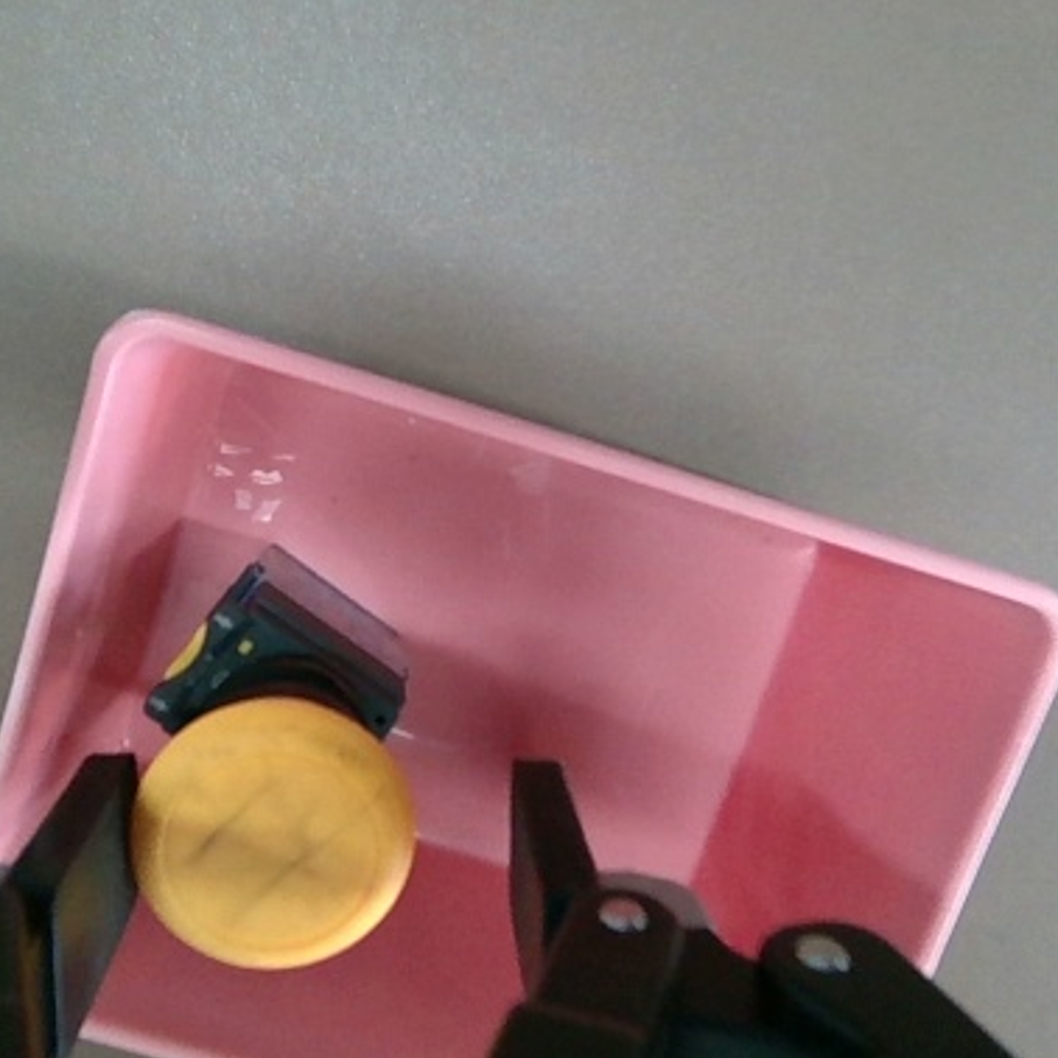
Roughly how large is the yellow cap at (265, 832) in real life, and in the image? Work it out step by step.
True span ≈ 3.9 cm
Opposite edges: (132, 832), (415, 832)
Apparent span = 415 - 132 = 283 px
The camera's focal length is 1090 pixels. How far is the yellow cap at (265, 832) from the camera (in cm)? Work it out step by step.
Depth = focal length × true span / apparent span = 1090 × 3.9 / 283 = 15.0 cm
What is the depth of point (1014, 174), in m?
0.213
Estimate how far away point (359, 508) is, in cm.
22.1
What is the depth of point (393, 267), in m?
0.215
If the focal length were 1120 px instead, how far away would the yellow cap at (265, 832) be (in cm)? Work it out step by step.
Depth = focal length × true span / apparent span = 1120 × 3.9 / 283 = 15.4 cm
